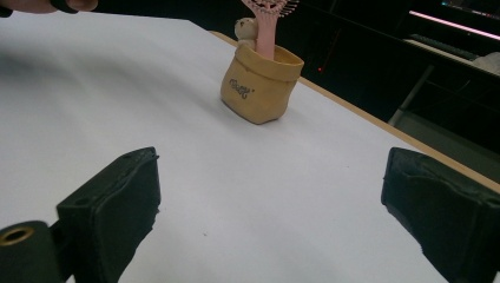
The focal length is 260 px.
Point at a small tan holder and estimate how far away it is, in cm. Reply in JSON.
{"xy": [260, 81], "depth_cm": 27.3}
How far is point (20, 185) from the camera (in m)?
0.159
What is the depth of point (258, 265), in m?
0.158
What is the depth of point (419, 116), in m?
1.516
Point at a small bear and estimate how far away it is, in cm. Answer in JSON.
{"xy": [245, 26], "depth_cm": 26.8}
